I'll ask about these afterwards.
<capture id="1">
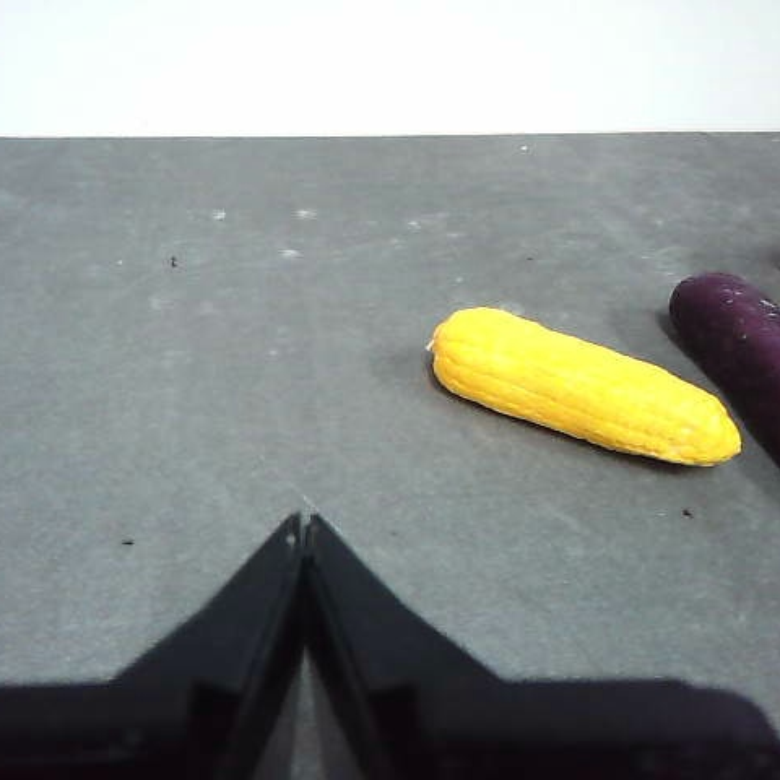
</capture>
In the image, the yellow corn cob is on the right.
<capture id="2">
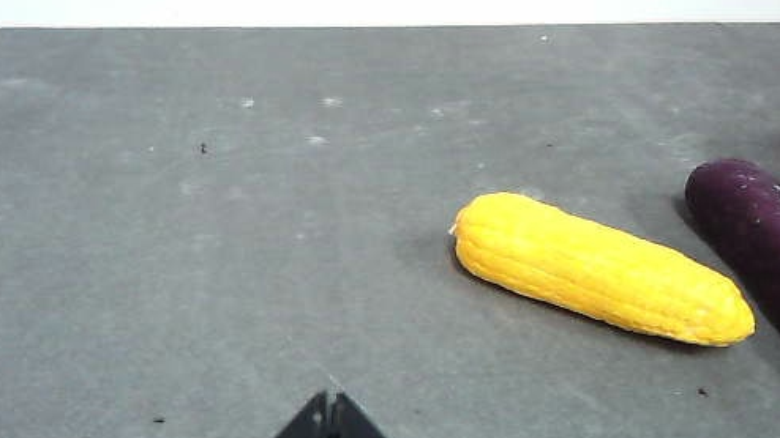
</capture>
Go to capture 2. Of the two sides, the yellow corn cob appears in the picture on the right.
